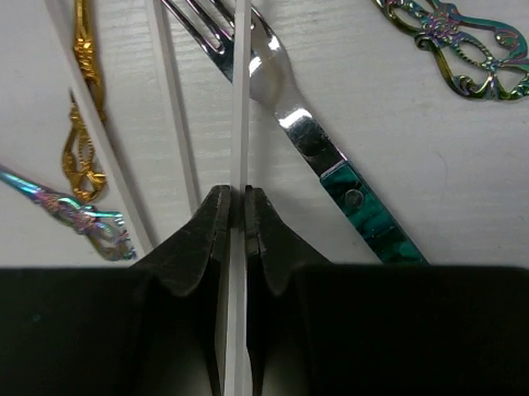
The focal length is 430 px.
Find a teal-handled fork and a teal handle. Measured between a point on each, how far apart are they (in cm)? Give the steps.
Teal-handled fork: at (439, 34), depth ≈ 14.0 cm
Teal handle: at (348, 190), depth ≈ 14.6 cm
Difference across the image ≈ 5.9 cm
Depth difference = 14.6 - 14.0 = 0.6 cm
Total distance = sqrt(difference across the image^2 + depth difference^2) = sqrt(5.9^2 + 0.6^2) = 5.9 cm
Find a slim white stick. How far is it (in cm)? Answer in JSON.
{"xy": [79, 89], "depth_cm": 17.3}
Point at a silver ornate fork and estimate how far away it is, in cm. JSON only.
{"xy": [274, 86], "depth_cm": 15.5}
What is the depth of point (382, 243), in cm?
14.6
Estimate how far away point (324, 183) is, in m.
0.15
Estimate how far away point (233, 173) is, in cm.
15.8
